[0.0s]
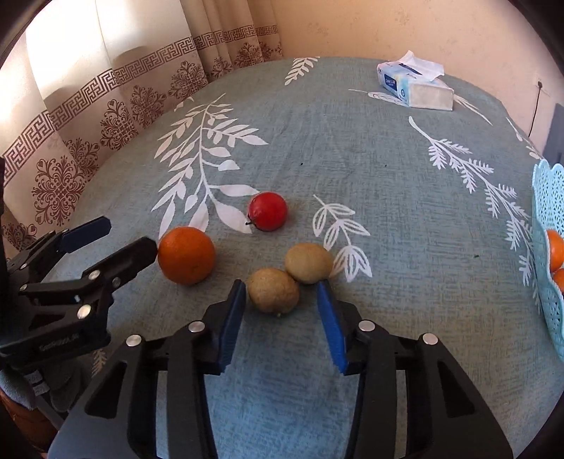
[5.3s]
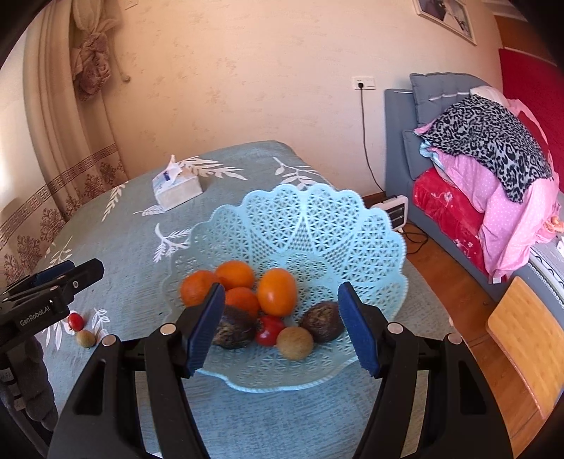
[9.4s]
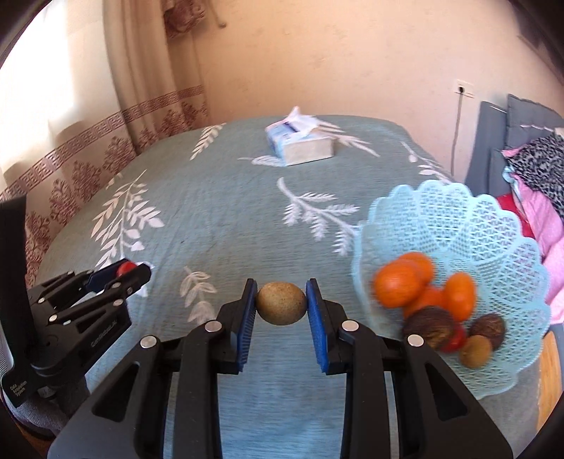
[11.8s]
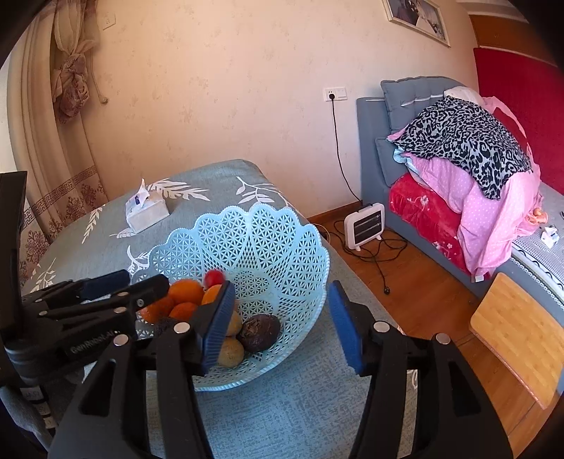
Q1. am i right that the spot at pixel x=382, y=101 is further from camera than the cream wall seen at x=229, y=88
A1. Yes

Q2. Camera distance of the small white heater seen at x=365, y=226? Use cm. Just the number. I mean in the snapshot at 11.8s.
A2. 127.8

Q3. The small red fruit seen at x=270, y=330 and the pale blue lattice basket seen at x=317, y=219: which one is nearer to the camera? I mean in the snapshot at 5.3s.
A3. small red fruit

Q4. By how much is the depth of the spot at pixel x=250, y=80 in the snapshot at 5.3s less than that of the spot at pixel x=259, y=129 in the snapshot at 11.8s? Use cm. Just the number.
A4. 20.1

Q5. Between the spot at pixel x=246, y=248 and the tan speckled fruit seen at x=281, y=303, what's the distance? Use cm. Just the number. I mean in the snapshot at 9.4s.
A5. 14.0

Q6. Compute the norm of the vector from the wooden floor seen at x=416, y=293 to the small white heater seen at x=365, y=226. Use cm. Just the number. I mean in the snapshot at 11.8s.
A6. 52.4

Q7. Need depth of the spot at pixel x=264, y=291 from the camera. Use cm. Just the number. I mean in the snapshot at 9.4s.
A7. 11.2

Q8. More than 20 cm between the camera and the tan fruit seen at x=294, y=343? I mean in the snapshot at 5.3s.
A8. No

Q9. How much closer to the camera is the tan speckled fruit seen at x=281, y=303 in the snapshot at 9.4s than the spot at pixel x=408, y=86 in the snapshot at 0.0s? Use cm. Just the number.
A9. 10.9

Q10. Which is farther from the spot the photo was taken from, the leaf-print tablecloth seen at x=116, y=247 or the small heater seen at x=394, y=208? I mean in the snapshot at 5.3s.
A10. small heater

